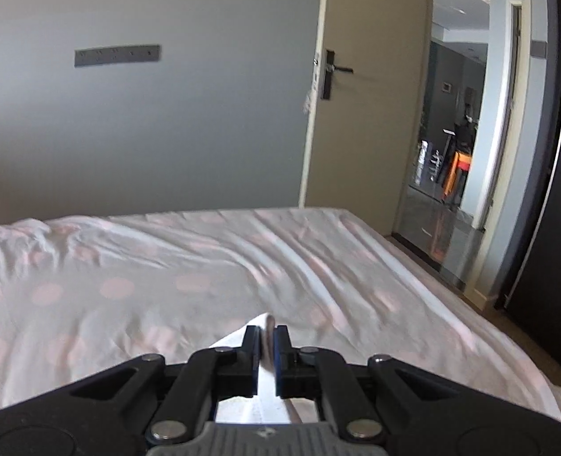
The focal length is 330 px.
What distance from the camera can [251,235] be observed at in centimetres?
86.8

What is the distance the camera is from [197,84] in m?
1.504

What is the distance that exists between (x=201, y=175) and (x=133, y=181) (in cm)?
35.7

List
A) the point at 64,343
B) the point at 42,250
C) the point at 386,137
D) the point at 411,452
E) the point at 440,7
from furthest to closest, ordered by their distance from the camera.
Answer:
the point at 440,7, the point at 386,137, the point at 42,250, the point at 64,343, the point at 411,452

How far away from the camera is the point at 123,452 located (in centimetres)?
4.3

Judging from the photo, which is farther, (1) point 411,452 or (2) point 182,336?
(2) point 182,336

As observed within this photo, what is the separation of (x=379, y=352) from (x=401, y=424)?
495 mm

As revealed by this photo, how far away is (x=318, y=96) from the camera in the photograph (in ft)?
5.106

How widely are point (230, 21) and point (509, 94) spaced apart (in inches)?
91.63

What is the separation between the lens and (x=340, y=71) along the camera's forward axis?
153.9 cm

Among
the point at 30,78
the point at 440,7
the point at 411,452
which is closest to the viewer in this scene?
the point at 411,452

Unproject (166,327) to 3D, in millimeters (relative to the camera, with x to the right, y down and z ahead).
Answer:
(-188, 163, 509)

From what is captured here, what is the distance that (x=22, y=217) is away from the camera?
4.608ft

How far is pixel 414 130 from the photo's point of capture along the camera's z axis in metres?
1.945

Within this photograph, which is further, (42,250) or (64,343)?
(42,250)

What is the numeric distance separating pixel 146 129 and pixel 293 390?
65.32 inches

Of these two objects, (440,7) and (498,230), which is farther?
(440,7)

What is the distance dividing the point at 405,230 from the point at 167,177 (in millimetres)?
1755

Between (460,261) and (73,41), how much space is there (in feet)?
8.672

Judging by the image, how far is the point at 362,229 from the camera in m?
0.982

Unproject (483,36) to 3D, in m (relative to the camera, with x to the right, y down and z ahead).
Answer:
(2.850, -2.739, 3.440)

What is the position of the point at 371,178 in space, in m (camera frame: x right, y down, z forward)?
(0.538, -0.295, 1.913)

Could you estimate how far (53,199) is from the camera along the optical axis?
1441mm
